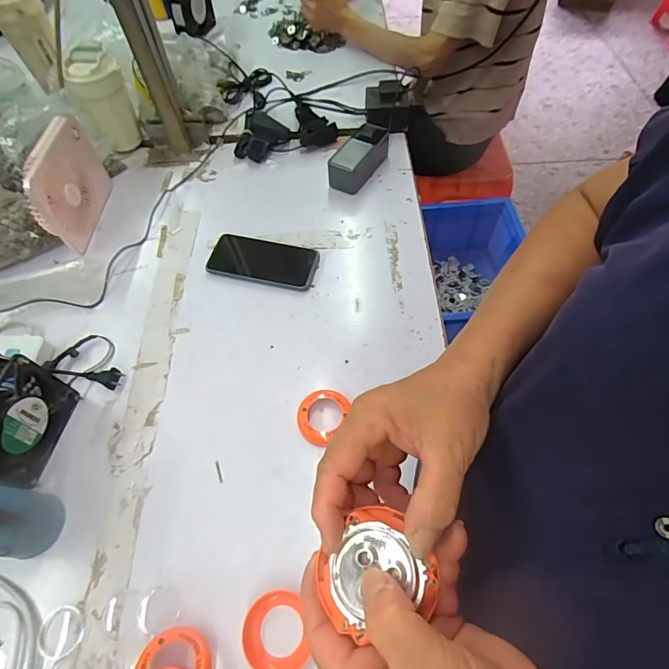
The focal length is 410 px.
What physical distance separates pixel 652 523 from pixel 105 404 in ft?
1.808

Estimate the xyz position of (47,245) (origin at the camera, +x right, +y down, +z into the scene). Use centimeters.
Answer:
(-44.7, -13.9, 64.5)

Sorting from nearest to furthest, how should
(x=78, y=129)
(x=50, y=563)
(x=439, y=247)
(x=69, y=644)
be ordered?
(x=69, y=644)
(x=50, y=563)
(x=78, y=129)
(x=439, y=247)

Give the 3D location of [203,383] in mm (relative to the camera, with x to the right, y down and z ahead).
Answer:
(-170, 63, 538)

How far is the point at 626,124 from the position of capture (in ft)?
7.222

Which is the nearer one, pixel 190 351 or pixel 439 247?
pixel 190 351

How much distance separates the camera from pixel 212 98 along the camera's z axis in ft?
2.494

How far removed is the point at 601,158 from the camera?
204.9cm

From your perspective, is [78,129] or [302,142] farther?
[302,142]

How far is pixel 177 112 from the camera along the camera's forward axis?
713 millimetres

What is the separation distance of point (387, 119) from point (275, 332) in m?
0.454

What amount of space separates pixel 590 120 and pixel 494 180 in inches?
62.51

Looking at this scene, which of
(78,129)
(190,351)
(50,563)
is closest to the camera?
(50,563)

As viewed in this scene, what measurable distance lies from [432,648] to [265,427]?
0.357 metres

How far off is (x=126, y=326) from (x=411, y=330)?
1.299ft

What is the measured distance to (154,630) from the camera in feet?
1.314

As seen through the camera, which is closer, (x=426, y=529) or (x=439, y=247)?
(x=426, y=529)

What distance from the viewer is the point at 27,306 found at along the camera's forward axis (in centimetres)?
58.9

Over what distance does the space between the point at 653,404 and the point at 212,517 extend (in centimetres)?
42.4

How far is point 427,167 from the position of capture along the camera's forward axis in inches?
45.41

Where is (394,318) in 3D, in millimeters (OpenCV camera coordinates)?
(83, -22, 576)

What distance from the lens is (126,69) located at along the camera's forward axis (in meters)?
0.725

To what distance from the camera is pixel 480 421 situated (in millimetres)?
235
